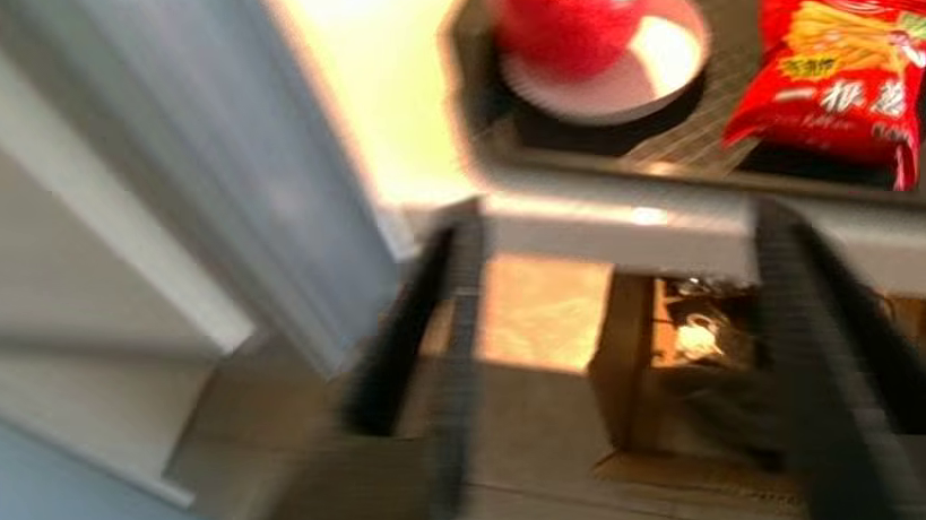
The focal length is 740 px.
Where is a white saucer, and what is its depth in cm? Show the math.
Pixel: (631, 91)
Opposite edges: (534, 105), (704, 24)
Span in the image = √((704 − 534)² + (105 − 24)²) = 188 px
Physical span ≈ 10.3 cm
Distance = focal length × physical span ÷ span in the image = 740 × 10.3 ÷ 188 = 40.5 cm
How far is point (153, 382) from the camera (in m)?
1.09
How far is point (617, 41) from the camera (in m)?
0.38
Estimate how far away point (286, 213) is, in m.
0.30
